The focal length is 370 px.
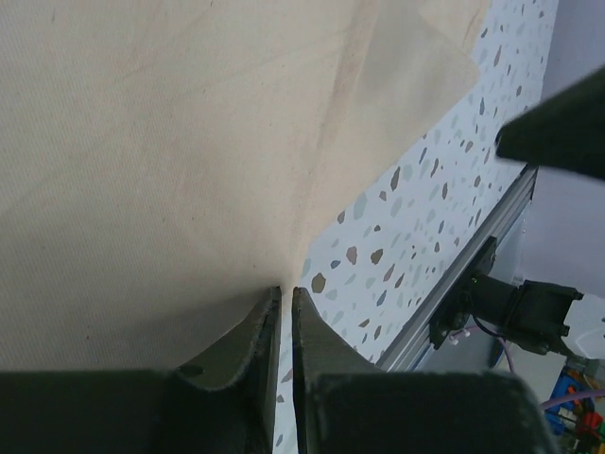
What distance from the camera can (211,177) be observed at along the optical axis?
0.15 meters

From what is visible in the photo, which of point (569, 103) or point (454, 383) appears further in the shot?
point (569, 103)

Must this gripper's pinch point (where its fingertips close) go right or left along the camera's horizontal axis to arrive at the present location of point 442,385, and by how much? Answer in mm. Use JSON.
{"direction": "right", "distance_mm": 20}

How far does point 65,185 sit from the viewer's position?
11.0 centimetres

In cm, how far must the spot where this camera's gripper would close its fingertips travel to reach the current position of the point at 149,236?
5.6

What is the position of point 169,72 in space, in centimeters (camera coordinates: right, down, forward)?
(-4.8, -5.4, 12.5)

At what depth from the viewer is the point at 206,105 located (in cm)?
13.9

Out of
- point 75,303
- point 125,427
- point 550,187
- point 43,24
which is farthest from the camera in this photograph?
point 550,187

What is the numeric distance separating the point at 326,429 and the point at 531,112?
0.17 metres

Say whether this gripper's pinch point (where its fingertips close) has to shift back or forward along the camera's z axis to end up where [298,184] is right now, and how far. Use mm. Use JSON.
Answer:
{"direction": "forward", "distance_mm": 40}

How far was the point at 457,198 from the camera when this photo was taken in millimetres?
430

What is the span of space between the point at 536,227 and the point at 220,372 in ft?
2.67

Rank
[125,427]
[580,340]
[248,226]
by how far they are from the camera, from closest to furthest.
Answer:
[125,427] < [248,226] < [580,340]

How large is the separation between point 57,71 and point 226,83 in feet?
0.19

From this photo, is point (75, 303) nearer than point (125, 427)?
No

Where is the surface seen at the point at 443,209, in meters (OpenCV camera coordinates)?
(0.151, -0.023, 0.410)

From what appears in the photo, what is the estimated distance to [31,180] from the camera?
0.10 meters

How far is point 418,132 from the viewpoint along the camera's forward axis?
303mm

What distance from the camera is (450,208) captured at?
0.42m

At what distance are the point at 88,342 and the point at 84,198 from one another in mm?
50

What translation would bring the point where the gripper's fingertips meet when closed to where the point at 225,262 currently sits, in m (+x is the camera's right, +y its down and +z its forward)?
(-0.029, -0.010, 0.015)

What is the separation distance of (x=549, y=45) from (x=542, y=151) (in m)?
0.50

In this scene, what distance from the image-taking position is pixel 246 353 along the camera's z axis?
8.2cm

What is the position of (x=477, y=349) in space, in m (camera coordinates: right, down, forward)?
(0.353, 0.248, 0.762)

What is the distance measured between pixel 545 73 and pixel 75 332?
674mm

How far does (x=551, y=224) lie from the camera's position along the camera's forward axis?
70.7 centimetres

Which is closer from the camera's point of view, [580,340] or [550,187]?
[580,340]
